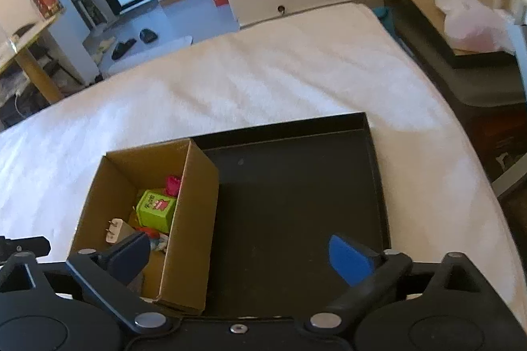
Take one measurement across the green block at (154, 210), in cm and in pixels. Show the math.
True size ≈ 4.5 cm
Opposite edges: (150, 227), (160, 194)
Size in the image = sqrt((160 - 150)^2 + (227 - 194)^2) = 34 px
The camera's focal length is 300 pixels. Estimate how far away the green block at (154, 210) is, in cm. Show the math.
Distance = focal length * true size / size in the image = 300 * 4.5 / 34 = 39.7 cm
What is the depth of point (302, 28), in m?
0.639
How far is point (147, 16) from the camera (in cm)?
258.0
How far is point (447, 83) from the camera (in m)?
0.434
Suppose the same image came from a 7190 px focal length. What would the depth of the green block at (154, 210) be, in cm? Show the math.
Distance = focal length * true size / size in the image = 7190 * 4.5 / 34 = 951.6 cm
